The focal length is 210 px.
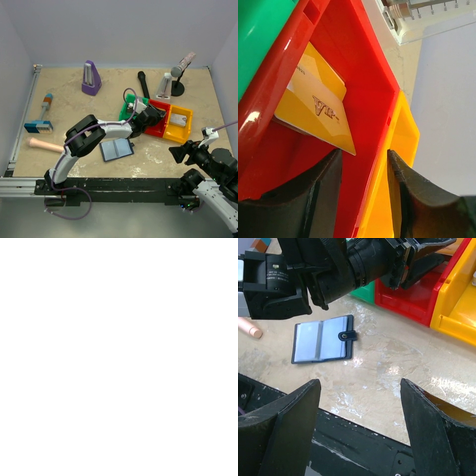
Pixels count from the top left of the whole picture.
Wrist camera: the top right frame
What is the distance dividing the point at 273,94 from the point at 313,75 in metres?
0.082

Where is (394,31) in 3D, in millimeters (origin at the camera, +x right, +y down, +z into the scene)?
(33, -76, 176)

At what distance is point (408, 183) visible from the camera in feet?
0.277

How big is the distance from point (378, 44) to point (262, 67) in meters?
0.086

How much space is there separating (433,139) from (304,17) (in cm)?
45.4

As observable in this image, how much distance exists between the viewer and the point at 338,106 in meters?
0.172

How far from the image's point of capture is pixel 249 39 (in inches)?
2.59

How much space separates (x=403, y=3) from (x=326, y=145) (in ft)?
0.420

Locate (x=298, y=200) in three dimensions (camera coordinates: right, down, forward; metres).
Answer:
(-0.018, 0.025, 0.066)

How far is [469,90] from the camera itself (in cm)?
45.0

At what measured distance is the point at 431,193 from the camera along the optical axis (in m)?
0.072

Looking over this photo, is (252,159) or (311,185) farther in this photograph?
(252,159)

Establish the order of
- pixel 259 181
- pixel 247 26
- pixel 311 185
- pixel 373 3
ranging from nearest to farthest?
pixel 247 26, pixel 311 185, pixel 373 3, pixel 259 181

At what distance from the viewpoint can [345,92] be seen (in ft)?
0.633

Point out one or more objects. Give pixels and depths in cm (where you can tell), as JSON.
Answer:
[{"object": "thin gold-faced card", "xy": [315, 115]}, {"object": "red bin", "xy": [366, 70], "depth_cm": 15.9}]

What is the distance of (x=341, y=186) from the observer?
0.528 feet

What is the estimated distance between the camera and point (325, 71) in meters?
0.164

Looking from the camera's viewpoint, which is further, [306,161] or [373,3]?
[306,161]
